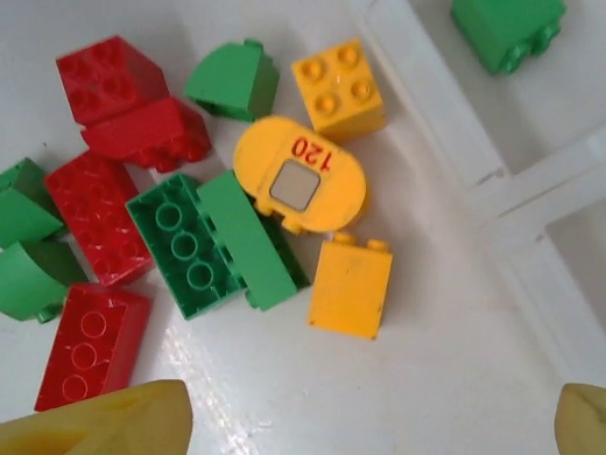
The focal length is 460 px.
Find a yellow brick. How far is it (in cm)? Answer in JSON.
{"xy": [336, 79], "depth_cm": 19.6}
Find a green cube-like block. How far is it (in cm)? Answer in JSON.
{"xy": [262, 260], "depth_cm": 20.4}
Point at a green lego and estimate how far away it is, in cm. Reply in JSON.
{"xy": [508, 9], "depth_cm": 19.6}
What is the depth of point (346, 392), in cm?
23.1
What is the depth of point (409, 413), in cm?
22.8
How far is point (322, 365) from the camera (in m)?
0.232
